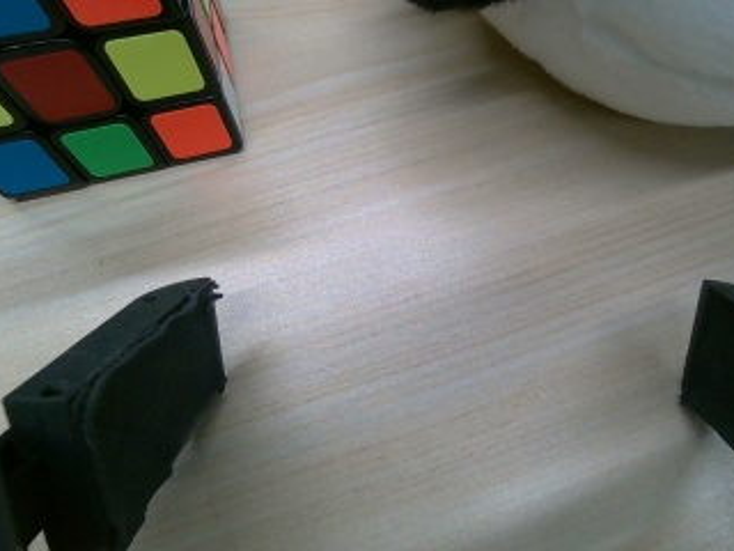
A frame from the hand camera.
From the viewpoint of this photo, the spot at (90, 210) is 123 mm away.
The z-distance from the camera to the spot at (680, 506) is 84 mm.
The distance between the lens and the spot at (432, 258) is 110 mm.
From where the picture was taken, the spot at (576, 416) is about 92 mm away.
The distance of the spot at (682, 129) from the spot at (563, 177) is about 36 mm.
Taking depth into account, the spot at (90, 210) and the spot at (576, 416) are 118 mm apart.
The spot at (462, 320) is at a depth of 103 mm.
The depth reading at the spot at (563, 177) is 117 mm.
